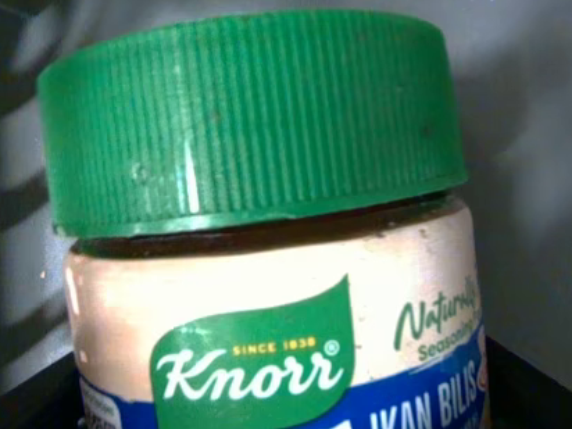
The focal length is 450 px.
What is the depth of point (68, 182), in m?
0.07
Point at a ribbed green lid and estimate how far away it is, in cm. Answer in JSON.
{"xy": [236, 120], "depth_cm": 5.6}
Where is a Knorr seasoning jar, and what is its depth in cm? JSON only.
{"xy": [254, 161], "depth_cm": 5.6}
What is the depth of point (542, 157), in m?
0.11
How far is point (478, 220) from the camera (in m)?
0.11
